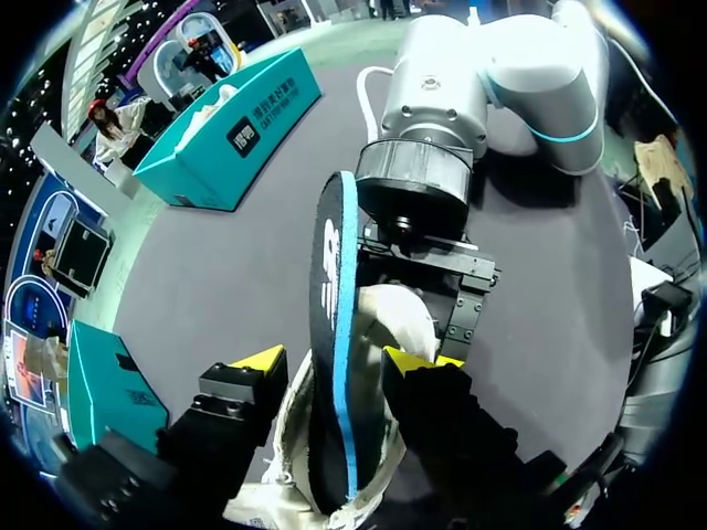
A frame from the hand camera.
**Question:** Please report the distance between the lens and pixel (241, 285). Roughly is fine. Tell me briefly.
**Answer:** Looks like 28 centimetres.

**Question:** Can you tell how far pixel (491, 345) is from the camera? Roughly is fine. Tell me briefly.
**Answer:** Around 18 centimetres.

**Question:** Is pixel (455, 115) more distant from the camera than 5.7 centimetres? Yes or no?
**Answer:** yes

**Question:** From this vantage point, how far off is pixel (145, 282)? Roughly is fine. Tell me briefly.
**Answer:** Close to 37 centimetres.

**Question:** Can you tell how far pixel (440, 263) is from the camera? Roughly is fine. Tell me briefly.
**Answer:** 15 centimetres from the camera.

**Question:** Pixel (145, 282) to pixel (259, 245), how far? Roughly is fine. Tell me briefly.
**Answer:** It's about 34 centimetres.

**Question:** How far is pixel (241, 285) to pixel (455, 115)? Roughly is fine. Tell me briefly.
**Answer:** Just about 30 centimetres.

